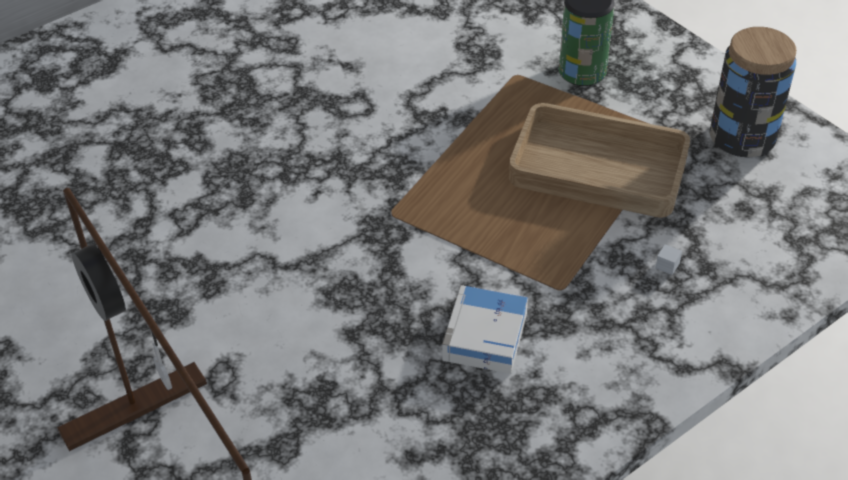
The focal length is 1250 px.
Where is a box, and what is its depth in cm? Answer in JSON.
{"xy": [485, 329], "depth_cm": 137.6}
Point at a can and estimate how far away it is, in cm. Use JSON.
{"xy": [585, 40], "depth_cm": 164.5}
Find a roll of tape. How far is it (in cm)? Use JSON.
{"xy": [98, 282], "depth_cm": 106.7}
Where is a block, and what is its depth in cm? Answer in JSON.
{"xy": [668, 259], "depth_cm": 145.5}
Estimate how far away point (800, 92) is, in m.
2.828
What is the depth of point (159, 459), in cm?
130.1
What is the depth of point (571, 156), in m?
1.602
